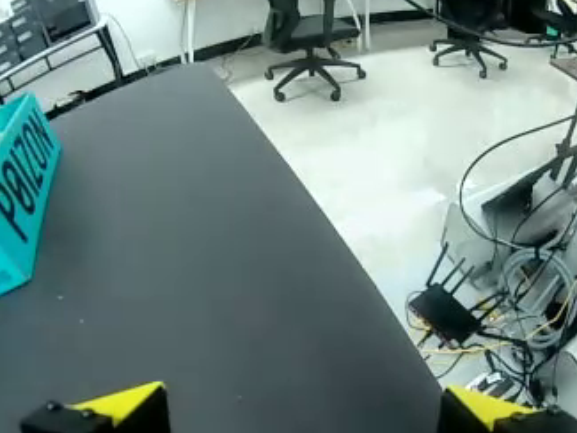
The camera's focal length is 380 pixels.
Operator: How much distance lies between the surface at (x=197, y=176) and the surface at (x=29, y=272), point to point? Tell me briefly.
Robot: The estimated distance from the surface at (x=29, y=272) to the surface at (x=197, y=176) is 11.5 in.
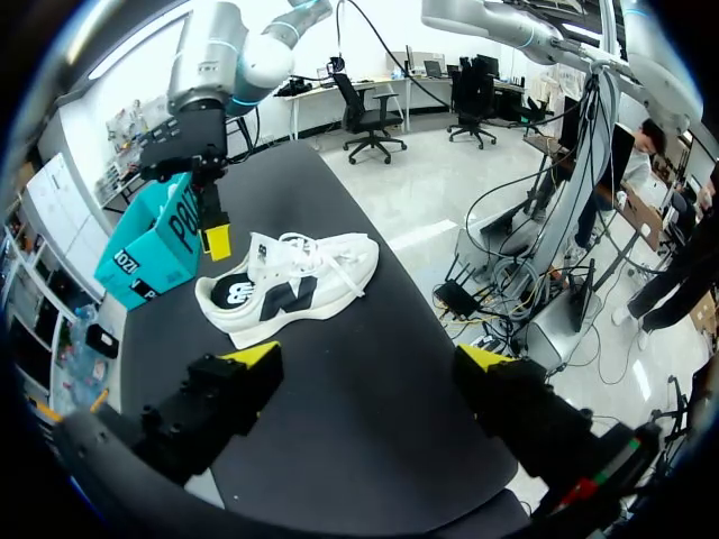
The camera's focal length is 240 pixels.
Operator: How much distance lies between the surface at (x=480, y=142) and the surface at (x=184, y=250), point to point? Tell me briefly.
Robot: The estimated distance from the surface at (x=184, y=250) to the surface at (x=480, y=142) is 115.3 in.
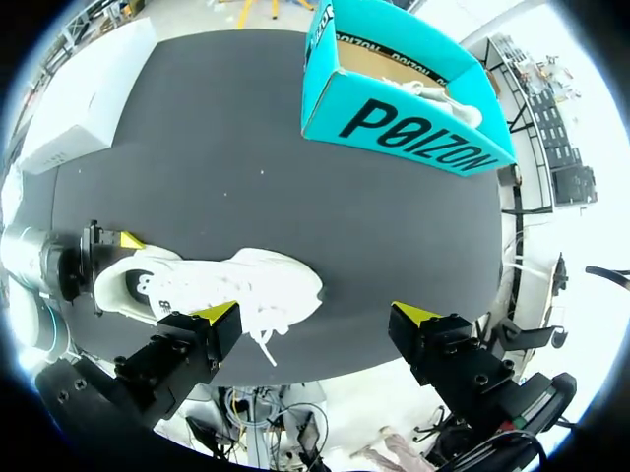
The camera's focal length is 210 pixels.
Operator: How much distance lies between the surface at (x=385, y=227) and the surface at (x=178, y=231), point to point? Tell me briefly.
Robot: The estimated distance from the surface at (x=178, y=231) to the surface at (x=385, y=227) is 12.7 in.
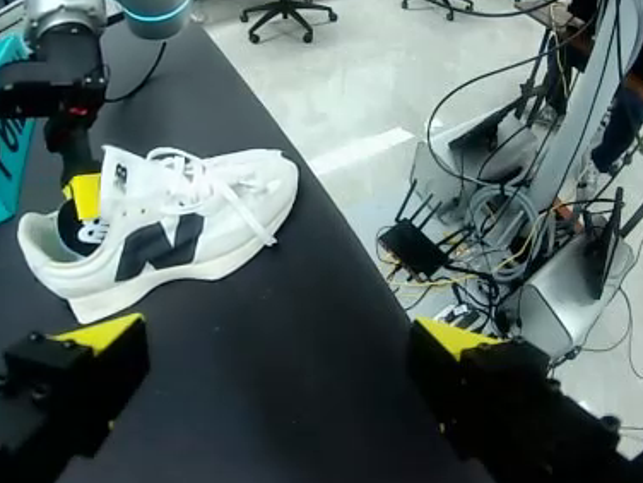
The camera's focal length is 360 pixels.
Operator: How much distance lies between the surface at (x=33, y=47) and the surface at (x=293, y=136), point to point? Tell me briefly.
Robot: The estimated distance from the surface at (x=293, y=136) to the surface at (x=33, y=47) is 53.4 in.
